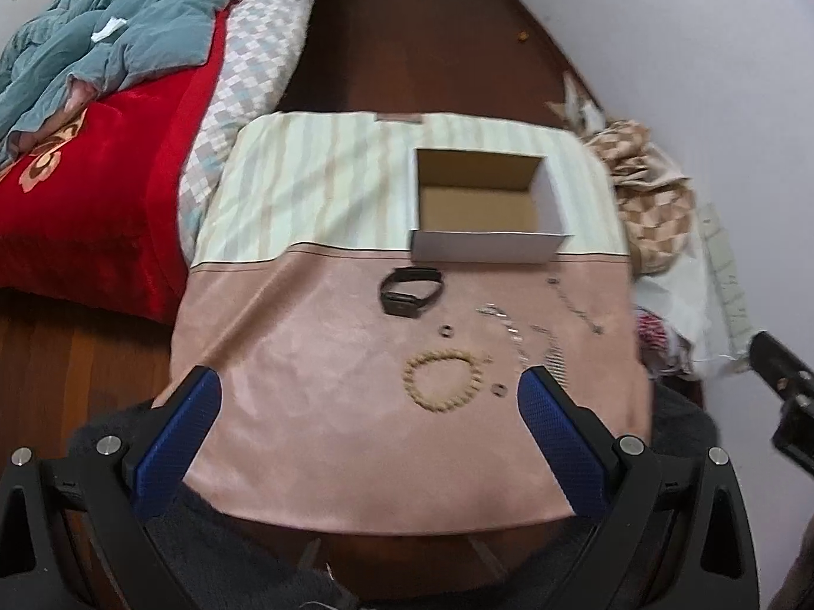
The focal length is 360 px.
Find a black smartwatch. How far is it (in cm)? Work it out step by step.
Pixel: (395, 303)
Edge pixels: (379, 289), (440, 294)
Size in the image = sqrt((440 - 379)**2 + (294 - 289)**2) = 61 px
Physical size ~ 7.0 cm
Distance = focal length * physical size / size in the image = 360 * 7.0 / 61 = 41.3 cm
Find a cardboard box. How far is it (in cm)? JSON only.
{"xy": [483, 207], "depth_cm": 46.2}
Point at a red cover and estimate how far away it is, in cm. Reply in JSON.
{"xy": [81, 220], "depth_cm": 45.2}
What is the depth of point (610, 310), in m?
0.388
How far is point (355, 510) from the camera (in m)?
0.307
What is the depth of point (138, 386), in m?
0.786
